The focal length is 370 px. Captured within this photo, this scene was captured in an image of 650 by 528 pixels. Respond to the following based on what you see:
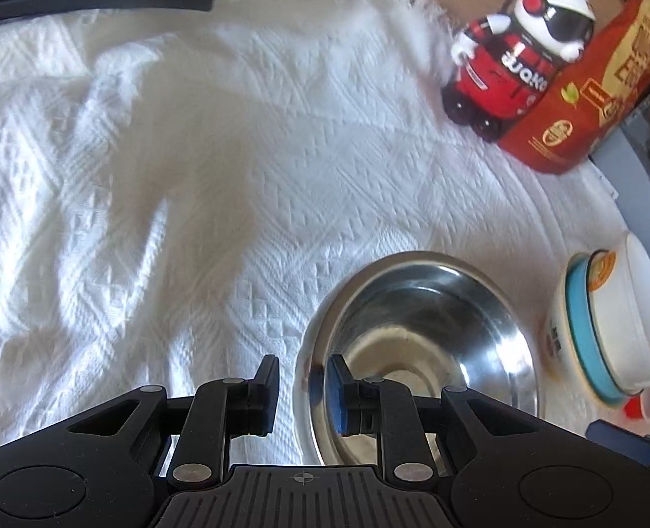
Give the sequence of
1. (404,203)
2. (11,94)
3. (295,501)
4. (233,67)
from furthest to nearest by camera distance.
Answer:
(404,203)
(233,67)
(11,94)
(295,501)

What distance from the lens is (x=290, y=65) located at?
313 millimetres

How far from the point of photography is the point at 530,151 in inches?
17.28

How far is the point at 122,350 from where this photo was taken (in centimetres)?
18.2

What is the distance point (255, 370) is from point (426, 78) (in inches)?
15.28

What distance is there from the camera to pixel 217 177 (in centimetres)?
26.1

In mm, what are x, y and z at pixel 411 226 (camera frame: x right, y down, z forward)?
(74, -33, 316)

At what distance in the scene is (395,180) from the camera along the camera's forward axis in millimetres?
337

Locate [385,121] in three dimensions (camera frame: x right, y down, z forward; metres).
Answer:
(0.062, -0.144, 0.358)

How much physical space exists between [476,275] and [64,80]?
0.32m

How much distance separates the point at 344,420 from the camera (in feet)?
0.34

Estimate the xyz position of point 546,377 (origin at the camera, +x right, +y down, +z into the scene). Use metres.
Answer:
(0.216, 0.108, 0.306)

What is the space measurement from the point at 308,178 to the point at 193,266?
126 mm

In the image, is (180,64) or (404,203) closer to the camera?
(180,64)

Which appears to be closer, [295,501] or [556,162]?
[295,501]

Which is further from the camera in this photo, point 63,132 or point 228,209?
point 228,209

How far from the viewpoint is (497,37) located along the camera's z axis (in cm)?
32.7

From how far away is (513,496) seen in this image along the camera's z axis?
0.165ft

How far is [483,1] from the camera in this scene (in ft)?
1.20

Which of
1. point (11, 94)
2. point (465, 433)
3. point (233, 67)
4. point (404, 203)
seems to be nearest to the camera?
point (465, 433)

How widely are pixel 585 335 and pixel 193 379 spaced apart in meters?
0.28

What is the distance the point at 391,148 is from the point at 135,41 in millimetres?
251

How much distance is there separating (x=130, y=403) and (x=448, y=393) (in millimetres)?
83
